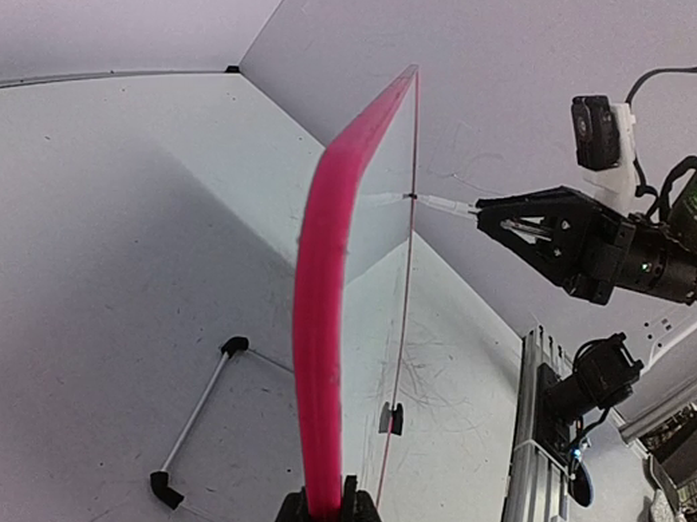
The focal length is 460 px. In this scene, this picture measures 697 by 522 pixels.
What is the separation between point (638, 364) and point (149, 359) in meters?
0.574

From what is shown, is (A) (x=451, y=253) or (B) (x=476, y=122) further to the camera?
(A) (x=451, y=253)

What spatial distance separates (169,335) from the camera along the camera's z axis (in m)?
0.330

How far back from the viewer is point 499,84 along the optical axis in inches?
26.21

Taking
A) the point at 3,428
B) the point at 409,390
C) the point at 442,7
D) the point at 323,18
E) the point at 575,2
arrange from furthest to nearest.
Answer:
the point at 323,18 > the point at 442,7 > the point at 575,2 > the point at 409,390 > the point at 3,428

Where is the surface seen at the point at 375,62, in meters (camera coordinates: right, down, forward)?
(0.048, -0.338, 0.727)

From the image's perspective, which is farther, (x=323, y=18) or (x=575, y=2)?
(x=323, y=18)

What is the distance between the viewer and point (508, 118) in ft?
2.225

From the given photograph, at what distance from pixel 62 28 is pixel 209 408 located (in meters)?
0.474

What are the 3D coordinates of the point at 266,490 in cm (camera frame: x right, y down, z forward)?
(-5.7, 16.1, 28.9)

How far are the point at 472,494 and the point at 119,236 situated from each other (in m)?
0.419

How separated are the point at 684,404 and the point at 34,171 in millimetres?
1053

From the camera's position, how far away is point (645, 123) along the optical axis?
1.943 feet

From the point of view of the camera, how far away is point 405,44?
698mm

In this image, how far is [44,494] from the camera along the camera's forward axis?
19.3 centimetres

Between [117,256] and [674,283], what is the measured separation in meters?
0.456

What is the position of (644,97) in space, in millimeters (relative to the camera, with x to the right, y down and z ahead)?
(461, -258, 579)

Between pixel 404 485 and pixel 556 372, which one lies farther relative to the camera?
pixel 556 372

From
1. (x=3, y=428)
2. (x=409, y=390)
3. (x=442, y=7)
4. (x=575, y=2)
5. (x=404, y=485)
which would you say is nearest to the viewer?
(x=3, y=428)

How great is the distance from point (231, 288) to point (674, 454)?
124.0 centimetres

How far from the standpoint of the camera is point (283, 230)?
52.7 centimetres

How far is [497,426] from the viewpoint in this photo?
524 millimetres

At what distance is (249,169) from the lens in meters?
0.573
